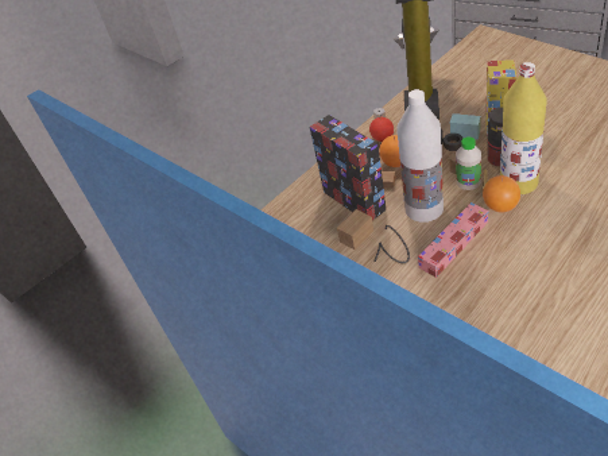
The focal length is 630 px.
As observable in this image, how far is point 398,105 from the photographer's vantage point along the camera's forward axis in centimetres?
169.2

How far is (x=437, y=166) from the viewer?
1.281m

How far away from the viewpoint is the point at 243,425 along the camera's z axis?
154.4cm

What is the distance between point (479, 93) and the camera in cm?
166.9

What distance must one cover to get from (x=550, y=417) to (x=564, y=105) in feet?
3.996

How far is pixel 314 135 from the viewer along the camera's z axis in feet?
4.498

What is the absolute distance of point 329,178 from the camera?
1437 mm

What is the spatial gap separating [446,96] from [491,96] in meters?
0.264

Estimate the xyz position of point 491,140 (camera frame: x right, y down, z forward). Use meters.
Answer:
(0.433, -0.202, 1.414)

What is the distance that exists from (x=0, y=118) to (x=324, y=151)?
44.82 inches

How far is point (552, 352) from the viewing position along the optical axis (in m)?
1.105

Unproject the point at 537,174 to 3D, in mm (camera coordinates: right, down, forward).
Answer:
(521, -119, 1358)

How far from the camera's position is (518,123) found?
4.092 feet

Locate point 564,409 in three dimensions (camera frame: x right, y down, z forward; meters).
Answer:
(0.225, 0.158, 0.531)

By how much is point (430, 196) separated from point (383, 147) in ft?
0.714

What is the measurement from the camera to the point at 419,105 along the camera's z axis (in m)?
1.193
